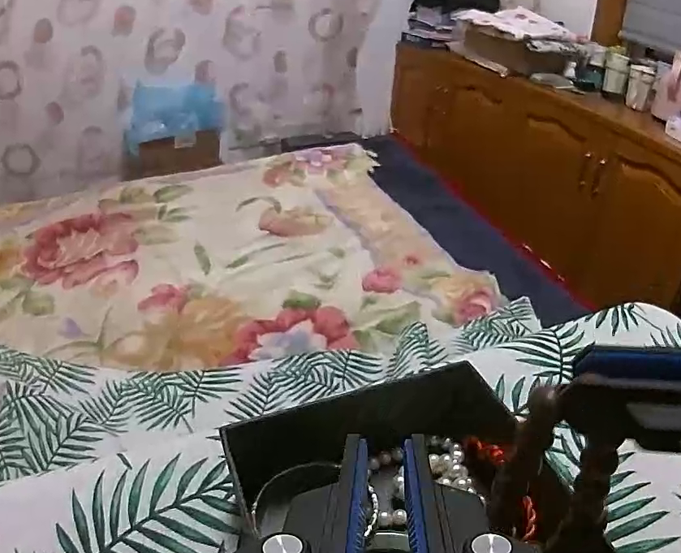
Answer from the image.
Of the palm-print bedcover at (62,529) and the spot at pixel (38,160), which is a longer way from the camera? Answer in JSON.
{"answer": "spot at pixel (38,160)"}
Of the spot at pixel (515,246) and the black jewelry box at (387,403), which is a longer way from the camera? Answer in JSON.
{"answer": "spot at pixel (515,246)"}
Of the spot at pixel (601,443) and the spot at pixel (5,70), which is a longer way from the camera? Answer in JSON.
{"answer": "spot at pixel (5,70)"}
